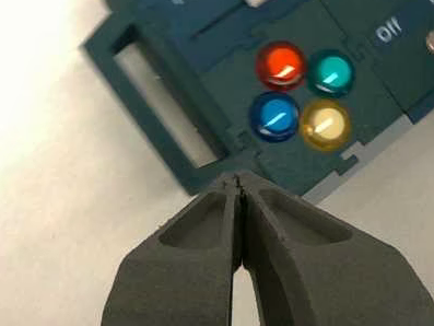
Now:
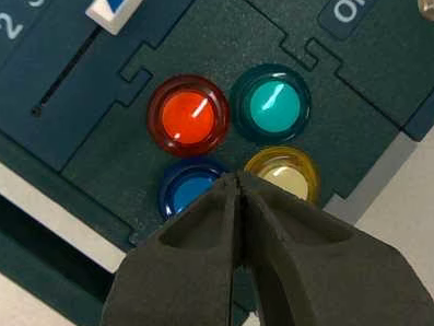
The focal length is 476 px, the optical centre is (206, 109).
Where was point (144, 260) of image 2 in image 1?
on the gripper
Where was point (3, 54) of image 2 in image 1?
[185, 0]
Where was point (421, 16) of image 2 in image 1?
[427, 50]
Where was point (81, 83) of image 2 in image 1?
[224, 29]
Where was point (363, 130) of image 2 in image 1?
[382, 106]
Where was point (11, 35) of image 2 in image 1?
out of view
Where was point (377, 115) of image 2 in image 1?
[392, 99]
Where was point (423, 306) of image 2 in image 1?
on the gripper
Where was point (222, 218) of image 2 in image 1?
on the gripper
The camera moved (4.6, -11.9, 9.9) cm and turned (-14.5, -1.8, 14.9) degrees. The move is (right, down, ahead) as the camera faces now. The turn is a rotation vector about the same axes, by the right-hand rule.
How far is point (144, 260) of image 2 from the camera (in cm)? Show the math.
Match in image 1: it moves with the camera, so can't triangulate
Depth ≈ 8.3 cm
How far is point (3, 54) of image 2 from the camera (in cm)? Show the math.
Match in image 1: (185, 0)
Lens distortion: small
Corrected for the turn = (185, 0) rotated by (14.5, 1.8, -14.9) degrees = (152, -128)
Disparity in y = -128 - 54 = -182 px
Pixels from centre = -128 - 109 = -237 px
Depth = (focal length · move down - pixels from centre · move ahead) / disparity = (476 · (-11.9) - (-237) · 9.9) / (-182) = (-5664.4 - (-2346.3)) / (-182) = -3318.1 / (-182) = 18.2 cm
